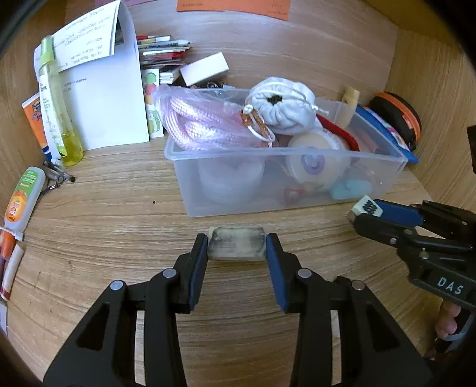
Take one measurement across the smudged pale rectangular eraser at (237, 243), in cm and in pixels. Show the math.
Actual size ≈ 2.5 cm
Edge pixels: (237, 225), (237, 261)
Apparent size = 261 - 225 = 36 px
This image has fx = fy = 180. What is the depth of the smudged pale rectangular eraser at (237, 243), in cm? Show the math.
Depth = focal length * actual size / apparent size = 180 * 2.5 / 36 = 12.5 cm
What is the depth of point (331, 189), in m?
0.17
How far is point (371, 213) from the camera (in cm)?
12.7
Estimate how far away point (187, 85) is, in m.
0.24
